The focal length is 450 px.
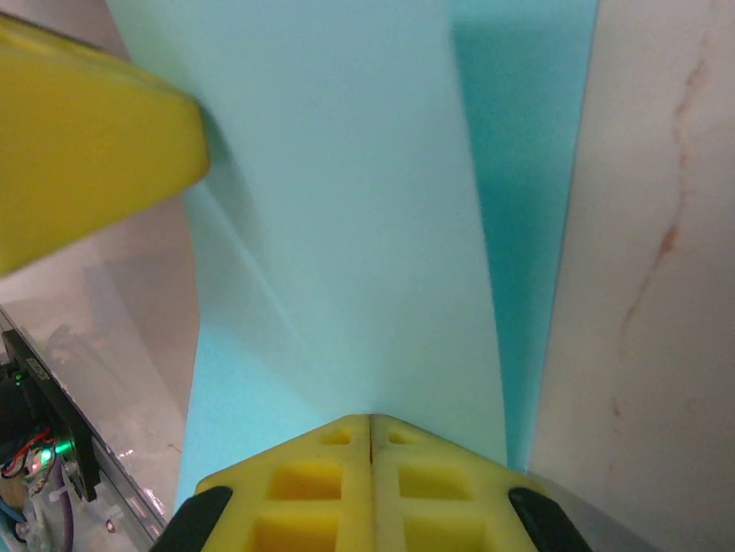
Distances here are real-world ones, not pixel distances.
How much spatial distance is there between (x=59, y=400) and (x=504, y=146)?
1.285 feet

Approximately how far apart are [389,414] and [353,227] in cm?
3.8

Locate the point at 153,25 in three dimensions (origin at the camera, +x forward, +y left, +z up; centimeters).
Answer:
(11.3, 5.4, 6.3)

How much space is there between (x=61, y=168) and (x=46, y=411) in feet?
1.226

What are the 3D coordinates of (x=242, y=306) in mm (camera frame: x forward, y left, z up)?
(119, 32, -8)

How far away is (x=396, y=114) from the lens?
2.78 inches

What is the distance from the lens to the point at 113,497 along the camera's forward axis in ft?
1.012

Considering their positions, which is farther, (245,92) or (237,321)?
(237,321)

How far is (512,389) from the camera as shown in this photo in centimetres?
6.9

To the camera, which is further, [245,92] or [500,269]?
[245,92]

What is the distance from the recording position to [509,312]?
0.217 ft

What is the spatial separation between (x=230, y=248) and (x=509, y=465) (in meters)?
0.081

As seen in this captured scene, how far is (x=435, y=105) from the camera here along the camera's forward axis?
6.6 cm

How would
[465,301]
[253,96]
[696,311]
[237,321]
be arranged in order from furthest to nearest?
[237,321], [253,96], [465,301], [696,311]

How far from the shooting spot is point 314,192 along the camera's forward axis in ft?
0.290

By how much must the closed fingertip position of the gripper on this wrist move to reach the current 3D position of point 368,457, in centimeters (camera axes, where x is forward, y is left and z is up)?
(-2.1, 0.1, 0.5)

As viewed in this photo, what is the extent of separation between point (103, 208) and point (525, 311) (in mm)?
69

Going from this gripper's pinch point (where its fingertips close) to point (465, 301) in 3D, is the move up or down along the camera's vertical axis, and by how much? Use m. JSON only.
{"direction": "up", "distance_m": 0.030}

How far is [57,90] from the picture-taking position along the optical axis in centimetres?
6.5

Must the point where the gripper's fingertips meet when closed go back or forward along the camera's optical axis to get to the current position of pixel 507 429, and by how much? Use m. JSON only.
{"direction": "back", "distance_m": 0.022}

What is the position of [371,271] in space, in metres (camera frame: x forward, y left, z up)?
(0.083, -0.001, 0.001)

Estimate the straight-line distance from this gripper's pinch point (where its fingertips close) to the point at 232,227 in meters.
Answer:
0.060

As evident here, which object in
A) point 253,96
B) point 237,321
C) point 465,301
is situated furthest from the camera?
point 237,321

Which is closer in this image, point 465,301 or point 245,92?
point 465,301

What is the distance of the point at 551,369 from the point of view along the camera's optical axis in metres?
0.064

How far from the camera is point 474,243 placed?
67 mm
